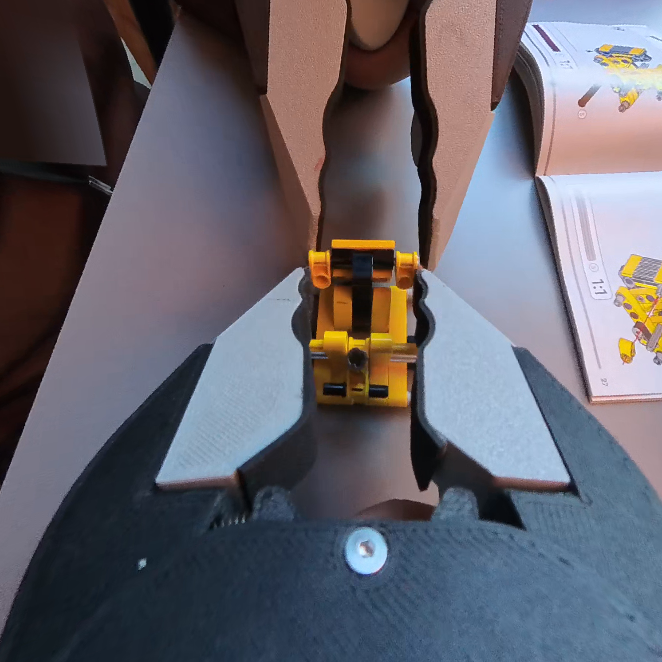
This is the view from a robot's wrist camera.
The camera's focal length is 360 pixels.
Relative to the camera, the surface at (498, 502) sits at a depth of 6.3 cm.
The distance between the camera and the surface at (108, 427) comes out to 16.7 cm.
The camera depth at the surface at (289, 237) is 18.5 cm.
The z-distance from the camera to the surface at (502, 37) is 11.0 cm.
Depth-wise, of the surface at (208, 383) and the surface at (273, 171), the nearer is the surface at (208, 383).
The estimated depth of the surface at (155, 284) from the camera is 18.3 cm.
